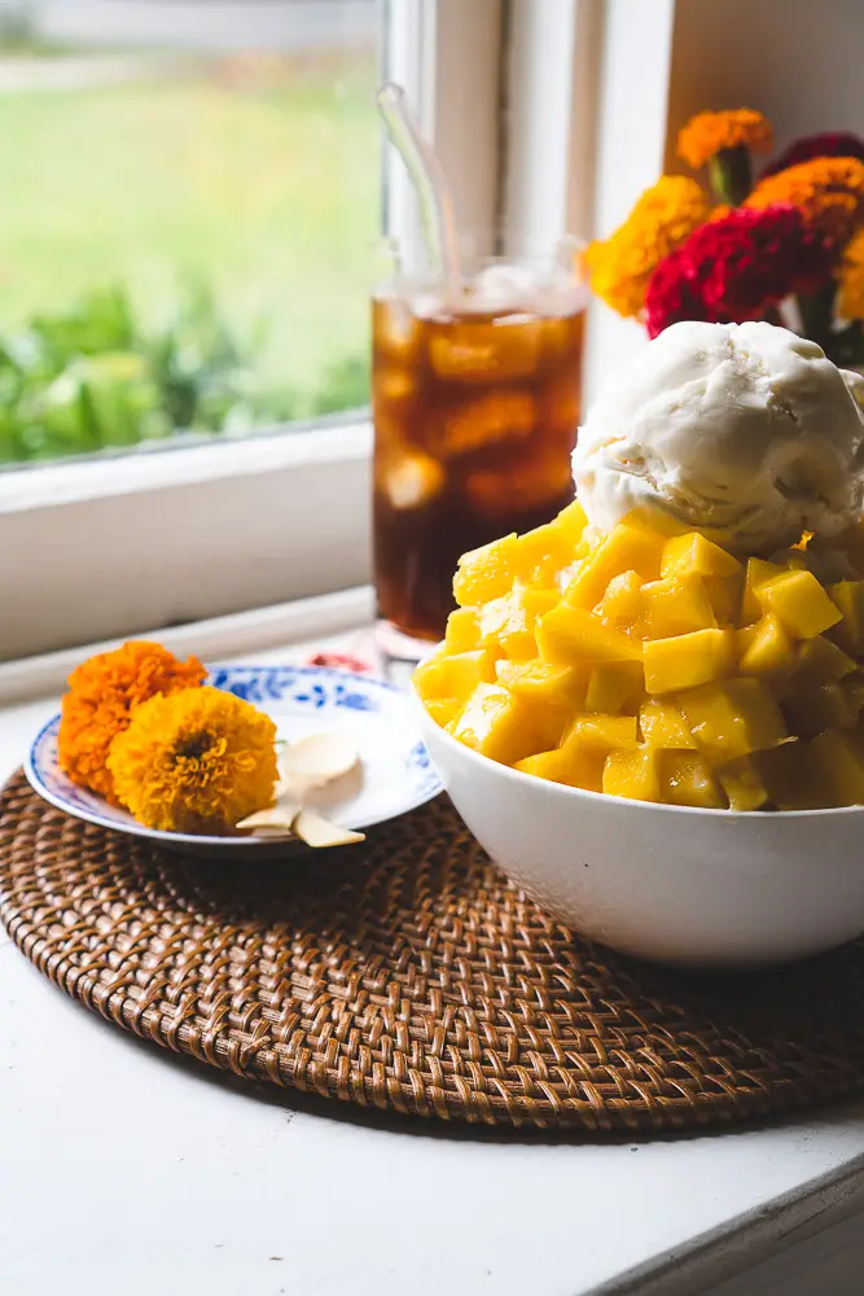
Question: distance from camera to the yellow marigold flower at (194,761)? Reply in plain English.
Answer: The distance from the camera to the yellow marigold flower at (194,761) is 74.4 centimeters.

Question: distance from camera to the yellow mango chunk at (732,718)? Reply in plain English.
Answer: The distance from the camera to the yellow mango chunk at (732,718) is 64.0 centimeters.

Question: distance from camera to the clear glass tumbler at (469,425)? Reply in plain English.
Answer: The distance from the camera to the clear glass tumbler at (469,425) is 88.3 centimeters.

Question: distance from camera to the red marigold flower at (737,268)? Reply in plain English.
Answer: The distance from the camera to the red marigold flower at (737,268) is 83.7 centimeters.

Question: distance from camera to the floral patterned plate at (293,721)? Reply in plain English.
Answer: The distance from the camera to the floral patterned plate at (293,721) is 83.7 centimeters.

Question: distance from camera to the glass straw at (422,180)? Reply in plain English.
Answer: The distance from the camera to the glass straw at (422,180) is 88.9 centimeters.

